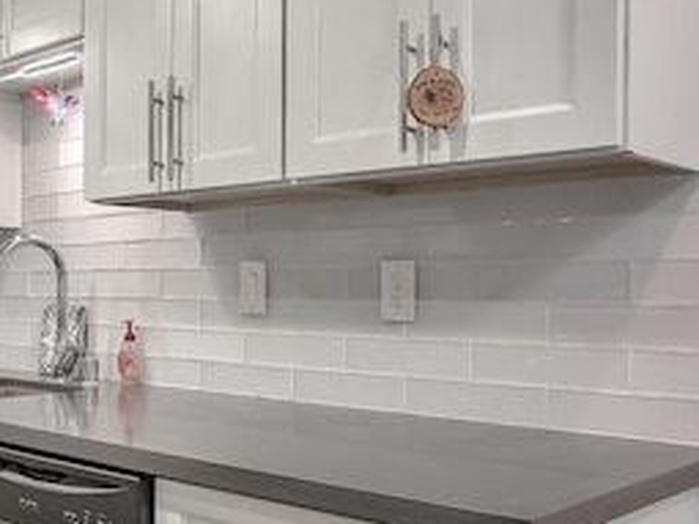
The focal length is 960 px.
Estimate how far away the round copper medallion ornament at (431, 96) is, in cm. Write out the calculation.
Edges: (435, 64), (435, 128)
Physical span ≈ 10.0 cm
Span in pixels = 128 - 64 = 64 px
Depth = focal length × physical span / span in pixels = 960 × 10.0 / 64 = 150.0 cm
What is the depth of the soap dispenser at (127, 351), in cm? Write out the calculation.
Edges: (129, 319), (129, 384)
Physical span ≈ 16.8 cm
Span in pixels = 384 - 319 = 65 px
Depth = focal length × physical span / span in pixels = 960 × 16.8 / 65 = 248.1 cm
